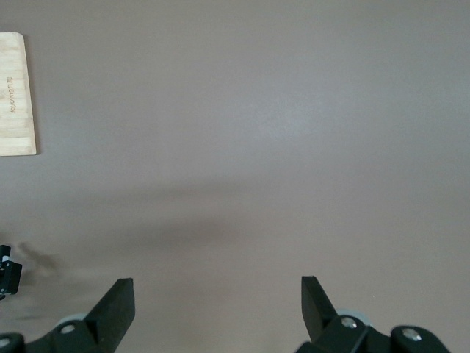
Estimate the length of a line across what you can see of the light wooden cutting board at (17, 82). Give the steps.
Physical size: about 23.8 cm
Edges: (17, 33), (17, 154)
Size in pixels = 154 - 33 = 121 px
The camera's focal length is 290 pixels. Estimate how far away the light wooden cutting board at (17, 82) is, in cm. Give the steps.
Depth = focal length * physical size / size in pixels = 290 * 23.8 / 121 = 57.0 cm
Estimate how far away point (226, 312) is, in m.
0.622
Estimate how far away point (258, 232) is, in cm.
60.3
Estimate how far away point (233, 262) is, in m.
0.611
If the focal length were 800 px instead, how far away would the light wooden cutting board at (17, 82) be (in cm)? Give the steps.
Depth = focal length * physical size / size in pixels = 800 * 23.8 / 121 = 157.4 cm
